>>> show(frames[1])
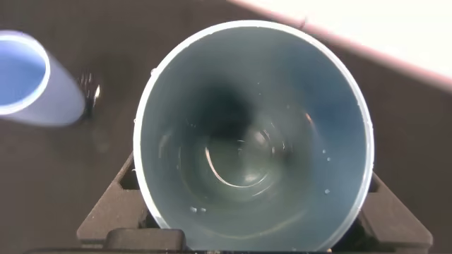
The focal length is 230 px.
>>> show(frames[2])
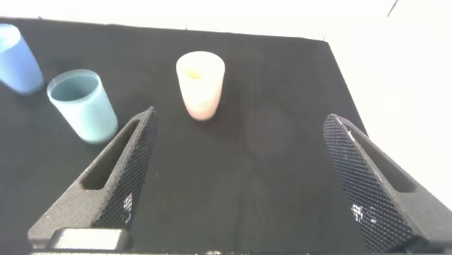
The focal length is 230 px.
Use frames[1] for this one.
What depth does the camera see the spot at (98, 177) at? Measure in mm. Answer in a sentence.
It's roughly 295 millimetres from the lens.

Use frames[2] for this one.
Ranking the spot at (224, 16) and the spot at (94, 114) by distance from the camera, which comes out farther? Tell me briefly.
The spot at (224, 16), I'd say.

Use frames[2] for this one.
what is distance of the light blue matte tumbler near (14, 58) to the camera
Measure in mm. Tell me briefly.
Roughly 399 millimetres from the viewpoint.

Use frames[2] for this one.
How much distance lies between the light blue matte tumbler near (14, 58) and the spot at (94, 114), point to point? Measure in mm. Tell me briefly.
About 203 millimetres.

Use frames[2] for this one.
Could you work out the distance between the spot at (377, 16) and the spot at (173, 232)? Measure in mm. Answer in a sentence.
They're about 787 millimetres apart.

